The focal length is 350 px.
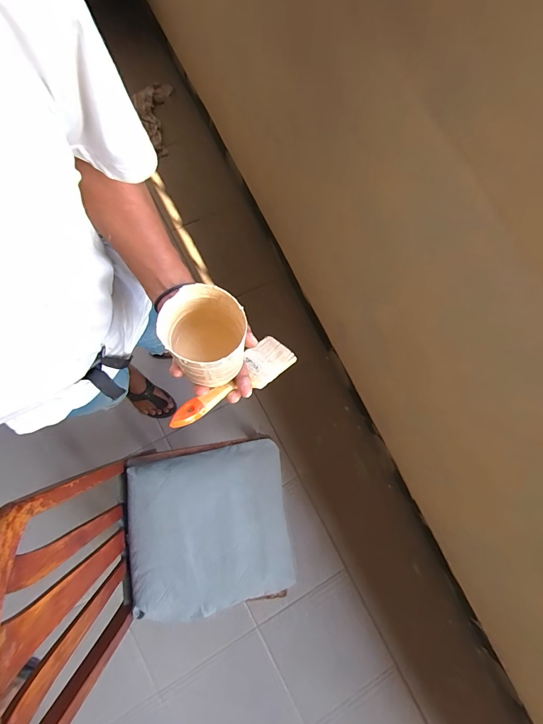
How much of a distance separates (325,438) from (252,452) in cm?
58.1

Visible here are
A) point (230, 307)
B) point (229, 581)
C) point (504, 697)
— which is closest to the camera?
point (230, 307)

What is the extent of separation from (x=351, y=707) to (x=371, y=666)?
0.507ft

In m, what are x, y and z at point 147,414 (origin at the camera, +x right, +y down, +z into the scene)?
(-0.494, 0.208, 1.409)

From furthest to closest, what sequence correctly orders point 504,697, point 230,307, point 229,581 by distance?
point 504,697 > point 229,581 > point 230,307

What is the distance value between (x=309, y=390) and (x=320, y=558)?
0.68 metres

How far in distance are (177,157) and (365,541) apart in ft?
6.02

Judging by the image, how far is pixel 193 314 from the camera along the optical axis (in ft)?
1.52

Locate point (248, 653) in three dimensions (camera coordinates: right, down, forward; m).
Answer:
(-0.101, 1.270, 1.538)

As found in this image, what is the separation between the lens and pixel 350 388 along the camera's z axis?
1.55m

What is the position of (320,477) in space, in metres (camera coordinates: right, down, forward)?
(0.204, 0.478, 1.460)

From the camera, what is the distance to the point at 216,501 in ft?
3.10

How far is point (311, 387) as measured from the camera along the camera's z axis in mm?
1534

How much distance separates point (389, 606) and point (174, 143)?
2156 mm

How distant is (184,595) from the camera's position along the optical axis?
897mm

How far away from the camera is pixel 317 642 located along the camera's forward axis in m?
1.44

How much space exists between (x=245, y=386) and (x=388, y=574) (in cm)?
135.7

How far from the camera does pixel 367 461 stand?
4.917 ft

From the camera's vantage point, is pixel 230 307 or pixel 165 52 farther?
pixel 165 52

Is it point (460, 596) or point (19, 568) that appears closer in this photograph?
point (19, 568)

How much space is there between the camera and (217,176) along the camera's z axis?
5.291 ft

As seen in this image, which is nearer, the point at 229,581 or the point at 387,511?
the point at 229,581

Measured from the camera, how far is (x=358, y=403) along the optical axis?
1.54m
